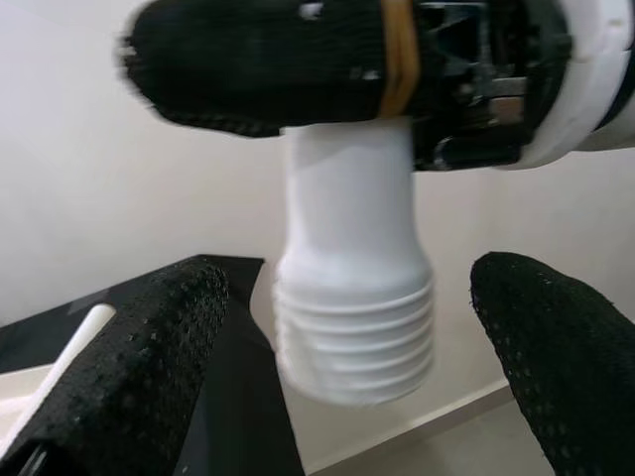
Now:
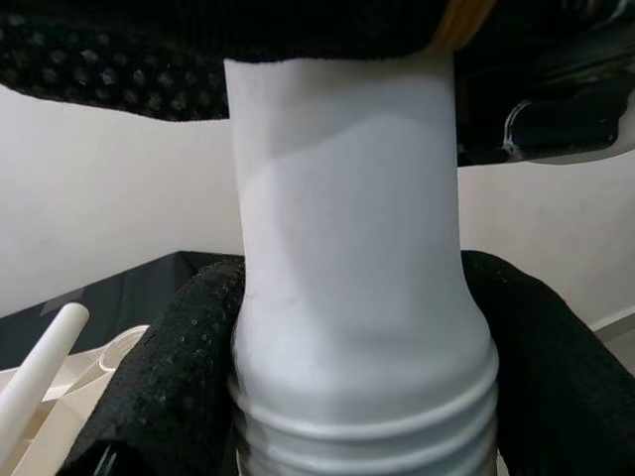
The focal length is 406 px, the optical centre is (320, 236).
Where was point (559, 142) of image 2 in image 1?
moved
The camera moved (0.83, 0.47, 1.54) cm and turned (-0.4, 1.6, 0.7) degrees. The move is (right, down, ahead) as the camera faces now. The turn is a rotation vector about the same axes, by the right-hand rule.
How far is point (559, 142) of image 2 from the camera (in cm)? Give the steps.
Match in image 1: it moved, so can't triangulate
Estimated depth ≈ 6.7 cm
